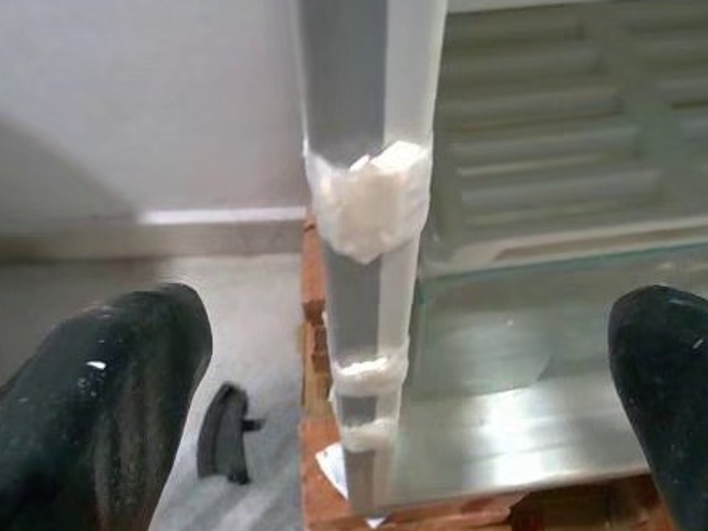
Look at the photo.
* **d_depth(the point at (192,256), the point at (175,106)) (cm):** 20.1
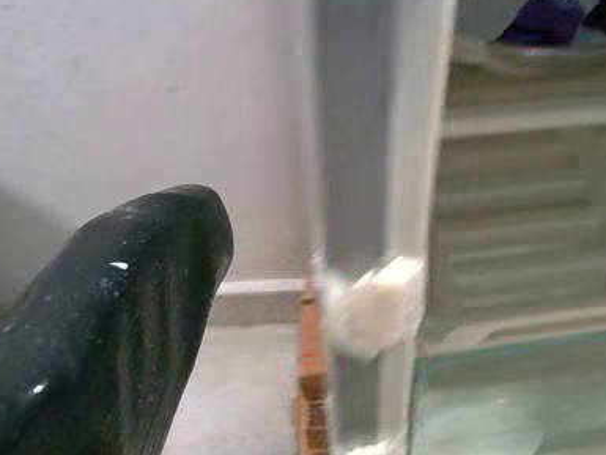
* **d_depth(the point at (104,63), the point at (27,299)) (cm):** 58.7
